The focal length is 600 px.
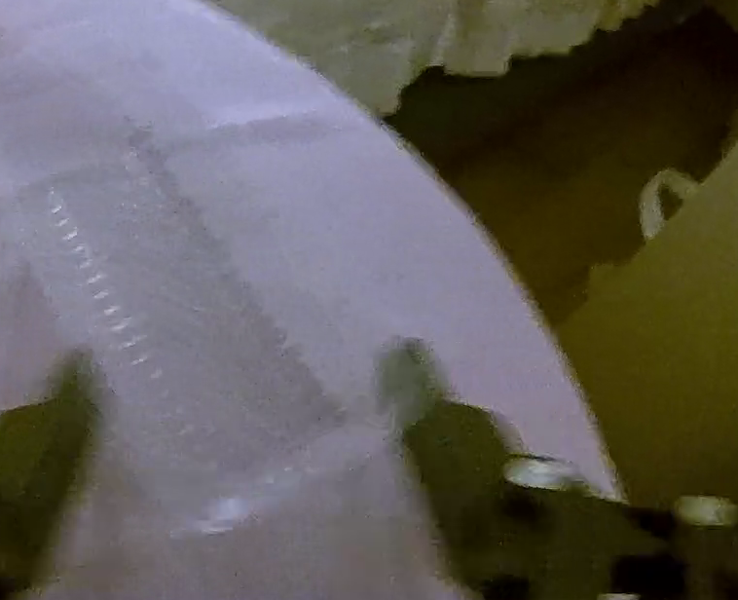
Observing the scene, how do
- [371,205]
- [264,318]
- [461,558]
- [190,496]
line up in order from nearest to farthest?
1. [461,558]
2. [190,496]
3. [264,318]
4. [371,205]

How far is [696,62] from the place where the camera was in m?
1.241

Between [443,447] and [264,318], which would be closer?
[443,447]

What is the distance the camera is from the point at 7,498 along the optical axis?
0.228ft

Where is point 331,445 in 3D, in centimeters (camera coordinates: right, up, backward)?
(-0.8, -3.3, -13.4)

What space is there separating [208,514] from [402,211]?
3.67 inches

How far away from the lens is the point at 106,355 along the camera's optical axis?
0.130 meters

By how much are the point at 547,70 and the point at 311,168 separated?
669mm

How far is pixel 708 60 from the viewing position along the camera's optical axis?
1.264 metres

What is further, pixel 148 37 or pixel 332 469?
pixel 148 37

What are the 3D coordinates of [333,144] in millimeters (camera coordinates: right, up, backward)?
(-10, 44, -169)

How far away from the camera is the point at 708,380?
581 millimetres

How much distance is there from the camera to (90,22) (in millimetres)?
170

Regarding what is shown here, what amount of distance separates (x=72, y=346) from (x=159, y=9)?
0.122m

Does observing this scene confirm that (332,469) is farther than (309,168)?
No

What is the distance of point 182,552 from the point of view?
117 mm

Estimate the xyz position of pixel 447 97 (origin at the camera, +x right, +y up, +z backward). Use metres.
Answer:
(0.088, 0.207, -0.605)

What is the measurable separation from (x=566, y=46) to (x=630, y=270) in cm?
26.4

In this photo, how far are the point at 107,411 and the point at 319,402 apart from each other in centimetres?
4.8

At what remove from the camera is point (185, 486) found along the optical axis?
0.123m

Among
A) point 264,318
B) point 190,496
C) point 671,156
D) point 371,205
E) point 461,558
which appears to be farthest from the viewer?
point 671,156

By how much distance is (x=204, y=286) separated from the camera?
0.143 metres

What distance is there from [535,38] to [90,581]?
626mm
